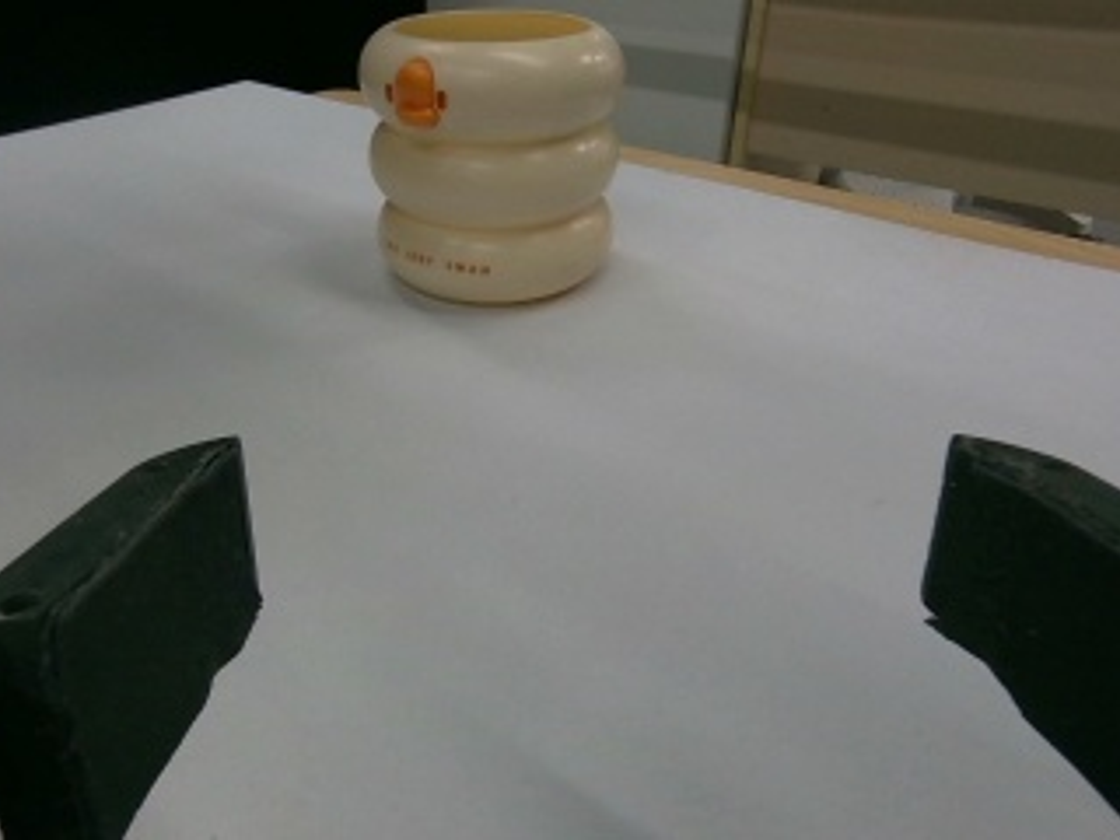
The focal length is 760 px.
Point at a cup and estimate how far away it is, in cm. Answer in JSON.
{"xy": [491, 82], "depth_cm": 26.3}
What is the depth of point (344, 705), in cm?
16.8
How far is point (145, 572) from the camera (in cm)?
7.0
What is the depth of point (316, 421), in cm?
25.3
